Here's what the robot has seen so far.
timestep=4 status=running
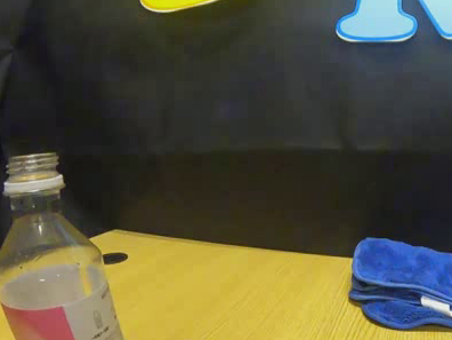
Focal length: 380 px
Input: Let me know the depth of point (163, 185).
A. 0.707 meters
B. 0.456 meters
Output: A. 0.707 meters
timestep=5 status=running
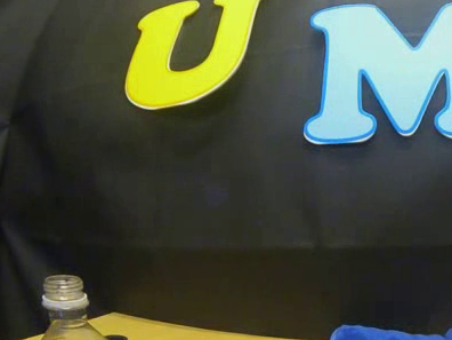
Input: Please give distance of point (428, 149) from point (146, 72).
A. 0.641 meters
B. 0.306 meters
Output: A. 0.641 meters
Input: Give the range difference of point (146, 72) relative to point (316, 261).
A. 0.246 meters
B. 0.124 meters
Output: A. 0.246 meters
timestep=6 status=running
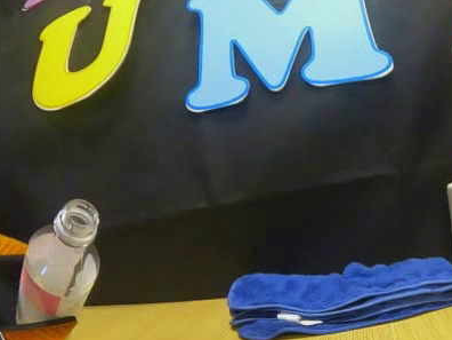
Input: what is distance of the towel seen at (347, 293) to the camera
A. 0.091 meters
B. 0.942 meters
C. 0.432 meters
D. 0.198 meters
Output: C. 0.432 meters
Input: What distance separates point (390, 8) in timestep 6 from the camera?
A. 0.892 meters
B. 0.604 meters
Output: B. 0.604 meters
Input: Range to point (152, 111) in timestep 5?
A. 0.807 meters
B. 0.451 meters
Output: A. 0.807 meters
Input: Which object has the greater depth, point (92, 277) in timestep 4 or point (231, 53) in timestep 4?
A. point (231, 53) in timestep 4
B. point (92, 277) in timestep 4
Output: A. point (231, 53) in timestep 4
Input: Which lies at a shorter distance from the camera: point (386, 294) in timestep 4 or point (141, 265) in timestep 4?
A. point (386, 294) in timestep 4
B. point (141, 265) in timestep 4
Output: A. point (386, 294) in timestep 4
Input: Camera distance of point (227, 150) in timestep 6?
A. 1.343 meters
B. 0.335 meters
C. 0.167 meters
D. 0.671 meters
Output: D. 0.671 meters
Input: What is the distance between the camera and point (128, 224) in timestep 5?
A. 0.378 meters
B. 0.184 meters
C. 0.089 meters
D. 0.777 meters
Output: D. 0.777 meters
